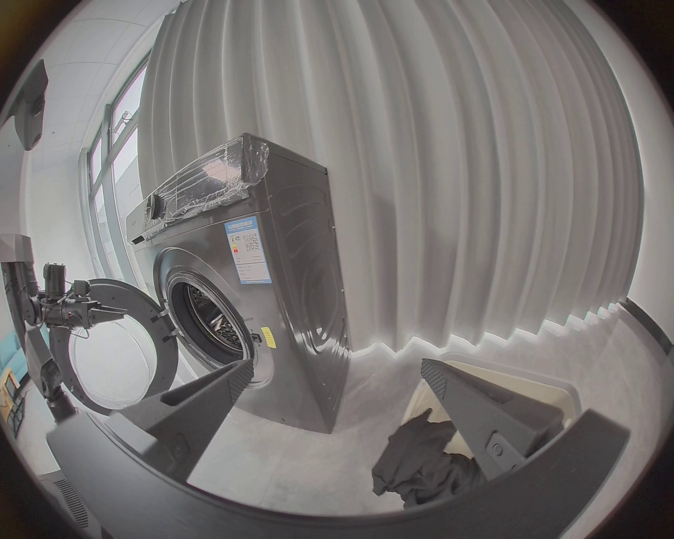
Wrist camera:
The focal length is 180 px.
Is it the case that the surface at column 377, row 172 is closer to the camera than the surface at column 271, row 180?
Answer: no
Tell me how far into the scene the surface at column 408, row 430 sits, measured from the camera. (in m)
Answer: 0.221 m
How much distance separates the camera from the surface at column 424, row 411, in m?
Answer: 0.276 m
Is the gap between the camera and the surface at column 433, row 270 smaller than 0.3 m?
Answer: no
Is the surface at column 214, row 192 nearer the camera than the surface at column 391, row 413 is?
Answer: yes
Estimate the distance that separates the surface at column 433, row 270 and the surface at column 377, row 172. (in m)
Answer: 0.429 m
